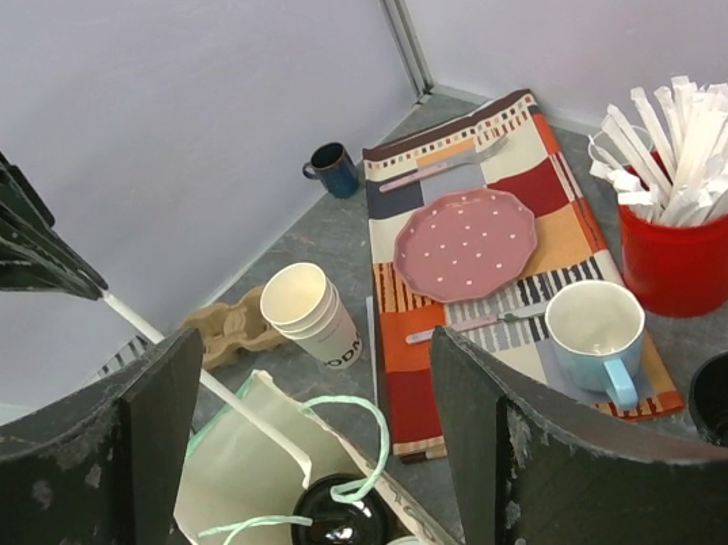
The physical width of the pink plate comes out to 195 millimetres.
Going straight from the pink plate near [468, 243] to the black lid near [347, 528] covers 421 millimetres.
Along the camera's viewing axis, the black lid is 455 millimetres out.
